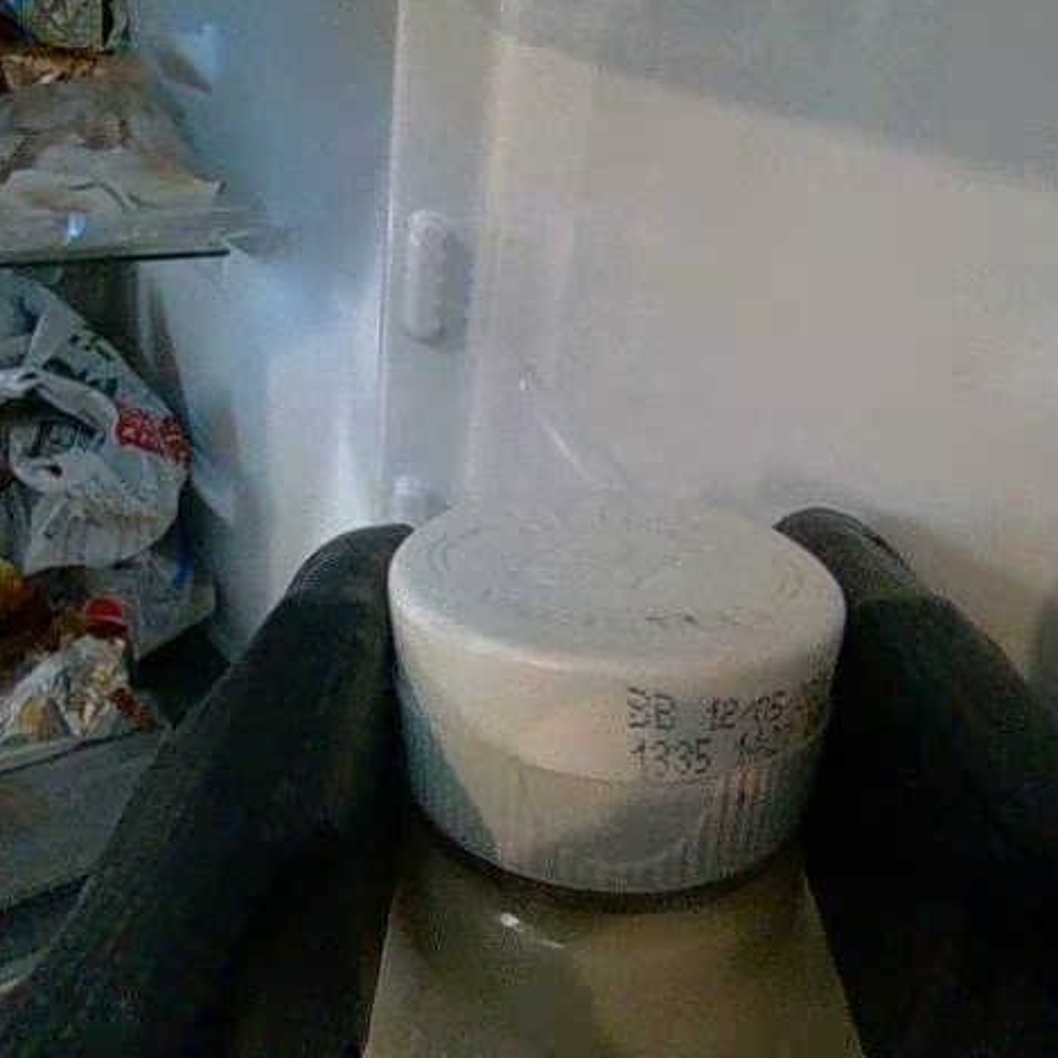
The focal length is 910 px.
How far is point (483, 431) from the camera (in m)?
0.268
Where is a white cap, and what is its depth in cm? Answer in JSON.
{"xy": [616, 662], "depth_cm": 6.0}
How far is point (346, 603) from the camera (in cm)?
7.4
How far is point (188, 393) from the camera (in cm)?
48.9
